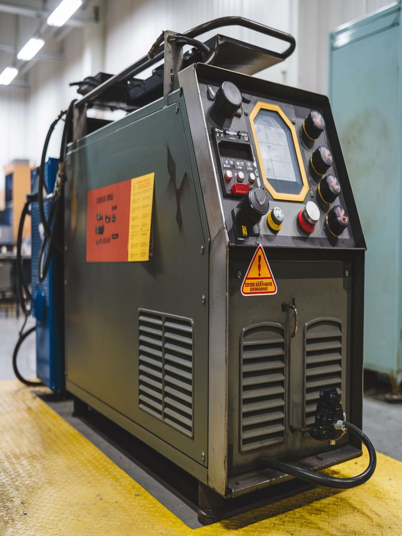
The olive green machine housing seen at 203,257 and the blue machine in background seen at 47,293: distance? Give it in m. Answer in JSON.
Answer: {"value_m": 0.84}
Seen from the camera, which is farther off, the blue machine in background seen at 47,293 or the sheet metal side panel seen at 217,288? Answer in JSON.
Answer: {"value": "blue machine in background"}
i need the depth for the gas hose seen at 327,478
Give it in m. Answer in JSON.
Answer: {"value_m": 1.37}
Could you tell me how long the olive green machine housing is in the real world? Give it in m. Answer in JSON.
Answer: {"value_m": 0.99}
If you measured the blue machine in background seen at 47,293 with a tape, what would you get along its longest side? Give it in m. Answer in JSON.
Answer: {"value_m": 0.67}
